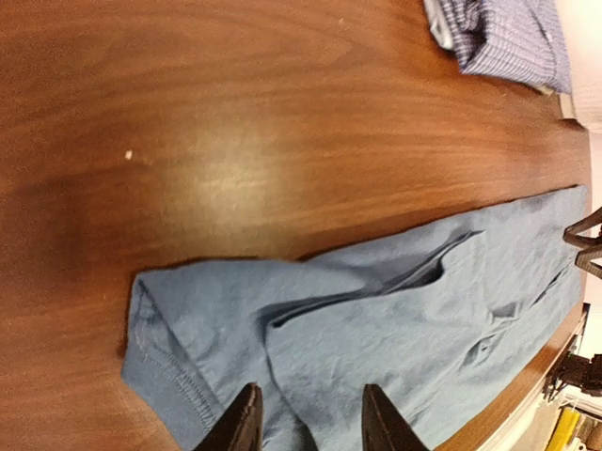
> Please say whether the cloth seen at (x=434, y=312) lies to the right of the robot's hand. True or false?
True
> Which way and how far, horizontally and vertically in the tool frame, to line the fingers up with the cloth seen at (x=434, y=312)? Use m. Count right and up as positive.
0.089, -0.052
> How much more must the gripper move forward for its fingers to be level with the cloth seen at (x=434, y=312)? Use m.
0.109
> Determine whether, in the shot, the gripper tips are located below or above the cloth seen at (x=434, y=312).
Below
